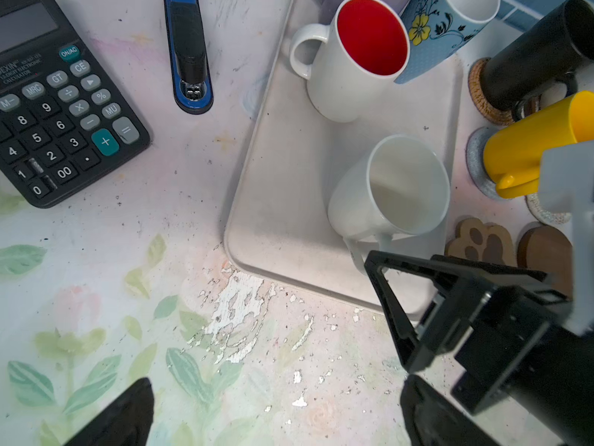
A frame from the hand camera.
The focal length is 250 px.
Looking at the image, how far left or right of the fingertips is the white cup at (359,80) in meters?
Right: 0.087 m.

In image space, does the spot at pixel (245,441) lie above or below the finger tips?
Below.

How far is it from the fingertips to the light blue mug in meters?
About 0.356 m.

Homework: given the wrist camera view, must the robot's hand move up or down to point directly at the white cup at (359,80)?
Up.

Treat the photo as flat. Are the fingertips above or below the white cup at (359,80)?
Below.

